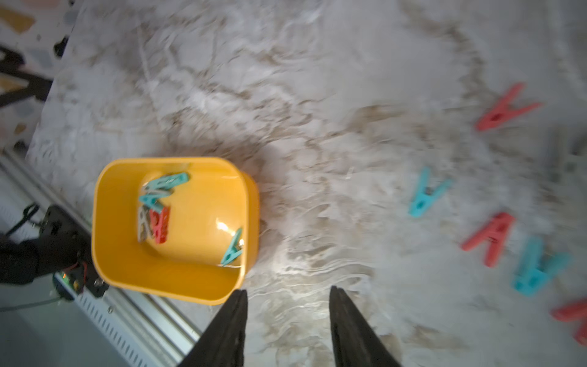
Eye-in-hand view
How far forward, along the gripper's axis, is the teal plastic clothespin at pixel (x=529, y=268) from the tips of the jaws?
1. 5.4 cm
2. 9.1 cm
2
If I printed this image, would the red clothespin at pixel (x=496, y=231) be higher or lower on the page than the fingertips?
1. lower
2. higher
2
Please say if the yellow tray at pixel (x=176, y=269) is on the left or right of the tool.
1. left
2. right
1
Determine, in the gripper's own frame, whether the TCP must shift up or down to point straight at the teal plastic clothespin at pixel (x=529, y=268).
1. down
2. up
1
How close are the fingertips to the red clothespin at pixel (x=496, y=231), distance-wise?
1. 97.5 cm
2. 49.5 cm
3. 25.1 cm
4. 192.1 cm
3
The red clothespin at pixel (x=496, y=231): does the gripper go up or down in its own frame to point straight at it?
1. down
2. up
1
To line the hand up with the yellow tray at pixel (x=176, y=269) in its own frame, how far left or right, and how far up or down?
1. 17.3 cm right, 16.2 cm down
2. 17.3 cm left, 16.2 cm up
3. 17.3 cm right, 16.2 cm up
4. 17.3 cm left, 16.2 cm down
4
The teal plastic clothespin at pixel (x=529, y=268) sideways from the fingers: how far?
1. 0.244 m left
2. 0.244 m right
2
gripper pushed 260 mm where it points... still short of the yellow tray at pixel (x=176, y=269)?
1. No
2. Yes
1
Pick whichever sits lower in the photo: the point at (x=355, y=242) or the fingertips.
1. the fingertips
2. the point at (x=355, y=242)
1
